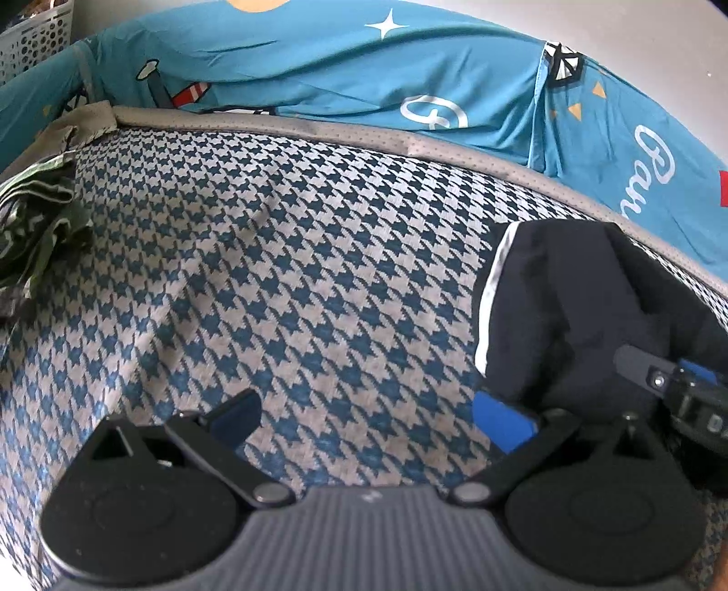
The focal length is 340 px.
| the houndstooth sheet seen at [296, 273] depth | 9.2in |
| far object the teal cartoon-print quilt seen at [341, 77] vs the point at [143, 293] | the teal cartoon-print quilt seen at [341, 77] |
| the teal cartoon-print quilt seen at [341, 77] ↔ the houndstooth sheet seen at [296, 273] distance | 9.9in |
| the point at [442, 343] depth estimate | 8.5in |
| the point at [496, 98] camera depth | 11.6in |
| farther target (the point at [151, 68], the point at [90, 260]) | the point at [151, 68] |
